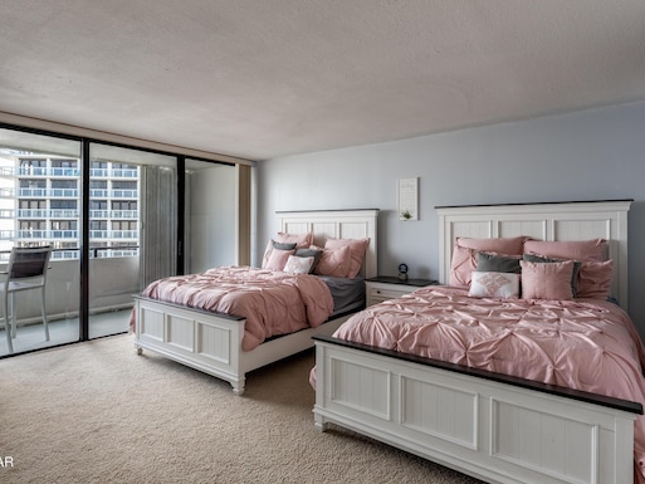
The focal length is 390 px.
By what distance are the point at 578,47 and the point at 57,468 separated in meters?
3.75

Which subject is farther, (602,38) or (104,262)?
(104,262)

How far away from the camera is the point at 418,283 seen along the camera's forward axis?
416cm

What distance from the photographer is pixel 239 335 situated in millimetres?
3009

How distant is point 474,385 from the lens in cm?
191

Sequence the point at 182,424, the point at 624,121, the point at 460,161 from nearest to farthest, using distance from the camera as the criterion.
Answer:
the point at 182,424 → the point at 624,121 → the point at 460,161

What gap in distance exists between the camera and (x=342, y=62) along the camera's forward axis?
8.26 feet

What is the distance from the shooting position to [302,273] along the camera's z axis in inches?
169

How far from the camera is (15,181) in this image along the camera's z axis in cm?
386

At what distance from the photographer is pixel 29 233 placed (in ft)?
13.0

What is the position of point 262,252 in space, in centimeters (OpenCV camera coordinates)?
(-93, 15, 602)

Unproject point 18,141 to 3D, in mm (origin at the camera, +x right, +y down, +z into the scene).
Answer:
(-3042, -1006, 3912)

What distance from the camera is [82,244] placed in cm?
425

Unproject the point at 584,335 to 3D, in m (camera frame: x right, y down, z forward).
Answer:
(1.29, 0.46, 1.91)

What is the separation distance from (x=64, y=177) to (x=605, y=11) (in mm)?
4747

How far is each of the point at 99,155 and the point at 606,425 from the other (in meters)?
5.00

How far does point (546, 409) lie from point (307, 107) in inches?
110

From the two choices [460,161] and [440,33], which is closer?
[440,33]

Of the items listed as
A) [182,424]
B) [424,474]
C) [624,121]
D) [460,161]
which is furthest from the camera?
[460,161]

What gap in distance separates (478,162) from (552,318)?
7.24 ft

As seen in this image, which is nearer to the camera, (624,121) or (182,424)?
(182,424)

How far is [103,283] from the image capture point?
4.61 meters

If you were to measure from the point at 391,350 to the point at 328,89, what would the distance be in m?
1.98
